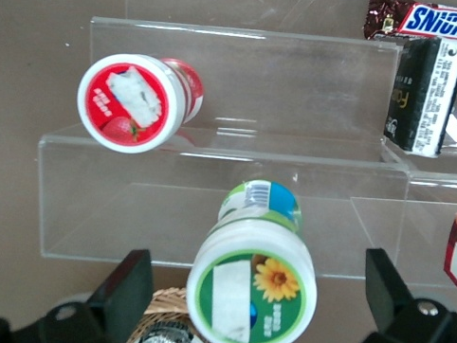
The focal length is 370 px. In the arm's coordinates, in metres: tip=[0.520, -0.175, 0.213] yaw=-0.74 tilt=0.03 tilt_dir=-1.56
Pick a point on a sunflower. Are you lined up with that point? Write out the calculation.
Sunflower: pixel (252, 289)
Going straight down, the gripper lands at: (260, 253)
Offset right in the image ≈ -0.003 m
Offset up in the image ≈ -0.013 m
Image right, in the arm's axes = (cos(yaw), sin(yaw)) = (cos(-0.74), sin(-0.74)) = (0.738, -0.674)
Image up, in the arm's axes = (-sin(yaw), cos(yaw)) = (0.674, 0.738)
Move = offset right × image right + offset up × image up = -0.003 × (0.738, -0.674) + (-0.013) × (0.674, 0.738) = (-0.011, -0.008) m
New position = tip + move = (0.520, -0.175) + (-0.011, -0.008) = (0.509, -0.183) m
Length of the move = √((-0.011)² + (-0.008)²) = 0.014 m
Lined up (within 0.02 m)? 0.014 < 0.02, so yes
